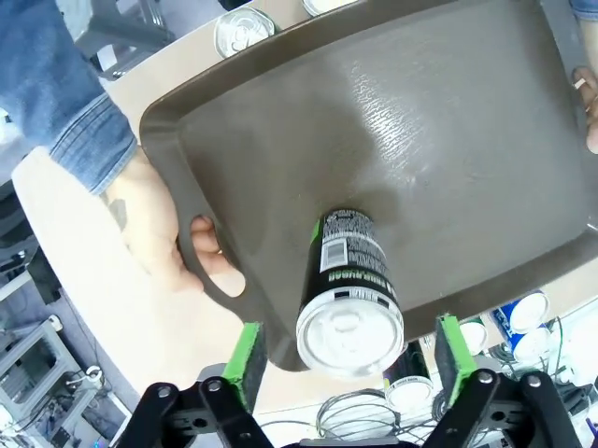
How far does the camera sit from point (495, 350), in cm?
approximately 62.7 cm
I'm wondering how far the dark brown tray at pixel (448, 130) is from point (31, 381). I need it in cm.
approximately 268.8 cm
How far back from the lens is point (31, 381), in cm?
approximately 165.2 cm
Please report how much more distance separates the camera from the dark brown tray at pixel (448, 130) than from point (61, 37). I need it in cm.
approximately 12.5 cm
